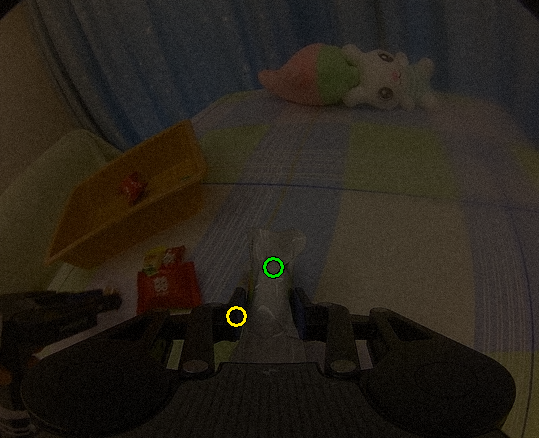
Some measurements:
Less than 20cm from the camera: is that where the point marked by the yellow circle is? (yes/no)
Yes.
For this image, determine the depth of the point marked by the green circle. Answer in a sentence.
Its depth is about 14.2cm.
